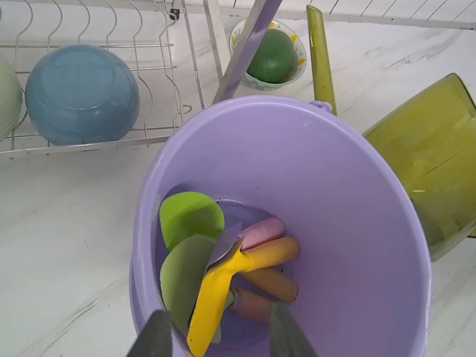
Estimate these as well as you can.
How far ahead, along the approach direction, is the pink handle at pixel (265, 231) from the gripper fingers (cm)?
14.5 centimetres.
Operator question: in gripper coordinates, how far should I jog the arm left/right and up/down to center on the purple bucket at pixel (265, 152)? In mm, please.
Right by 46 millimetres and down by 30 millimetres.
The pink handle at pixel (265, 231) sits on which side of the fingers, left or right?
Right.
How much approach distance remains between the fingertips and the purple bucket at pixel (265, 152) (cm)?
16.1 centimetres.
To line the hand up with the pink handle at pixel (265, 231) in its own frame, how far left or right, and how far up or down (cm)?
Right by 4.9 centimetres and down by 9.4 centimetres.
